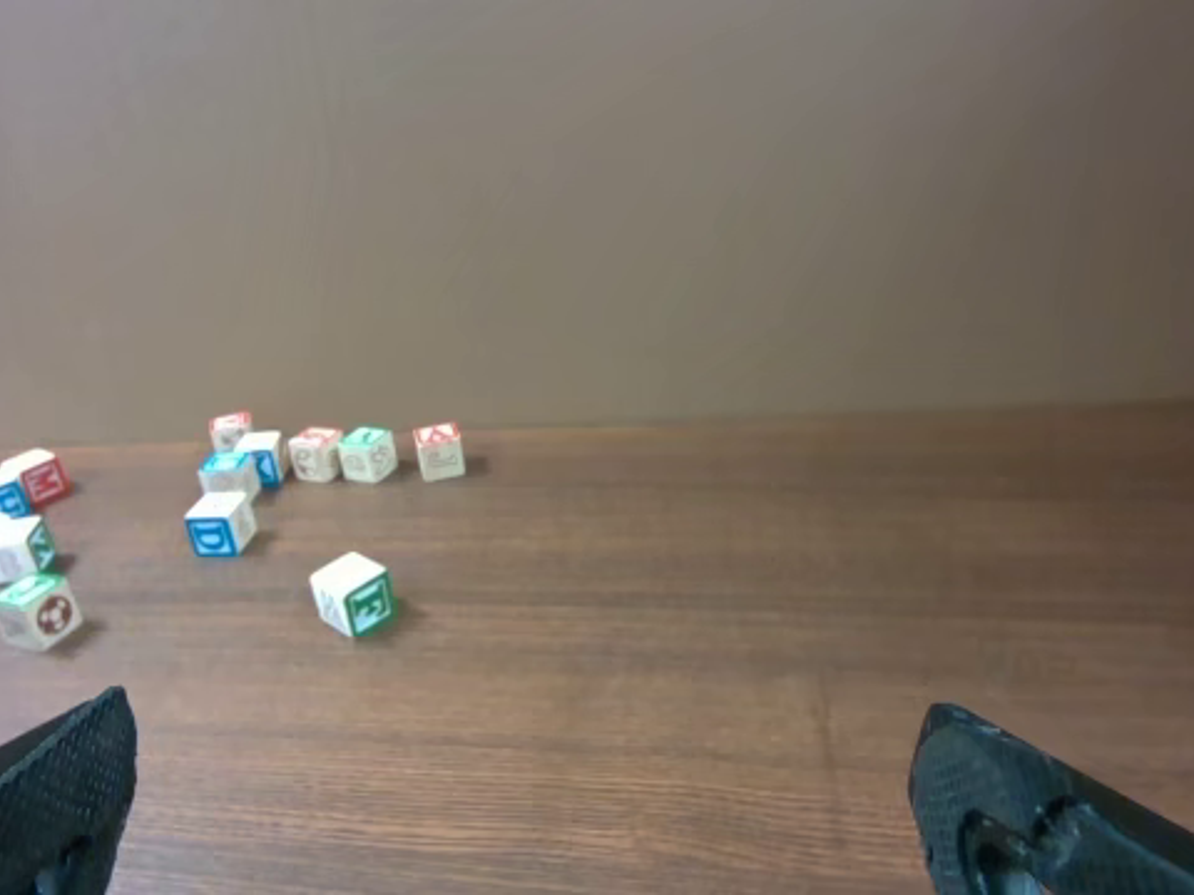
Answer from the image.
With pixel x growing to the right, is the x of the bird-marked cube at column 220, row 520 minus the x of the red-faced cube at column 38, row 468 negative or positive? positive
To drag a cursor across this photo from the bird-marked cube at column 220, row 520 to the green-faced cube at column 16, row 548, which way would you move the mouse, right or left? left
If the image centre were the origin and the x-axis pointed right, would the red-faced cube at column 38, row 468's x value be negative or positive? negative
